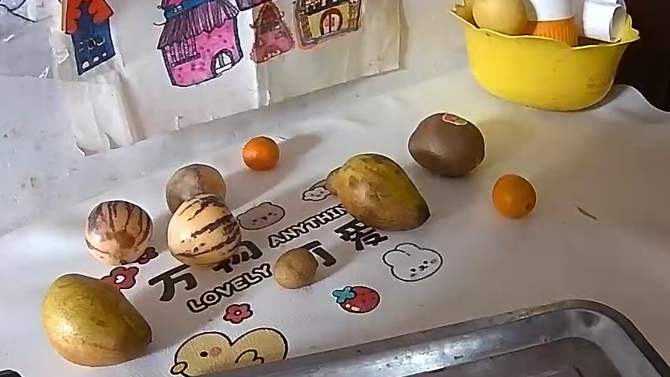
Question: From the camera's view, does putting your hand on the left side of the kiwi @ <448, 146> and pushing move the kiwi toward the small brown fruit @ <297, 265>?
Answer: no

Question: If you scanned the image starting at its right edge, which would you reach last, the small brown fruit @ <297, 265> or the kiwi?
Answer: the small brown fruit

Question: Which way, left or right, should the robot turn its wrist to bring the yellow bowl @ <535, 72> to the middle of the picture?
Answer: right

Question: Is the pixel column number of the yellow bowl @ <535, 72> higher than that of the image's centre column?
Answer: yes

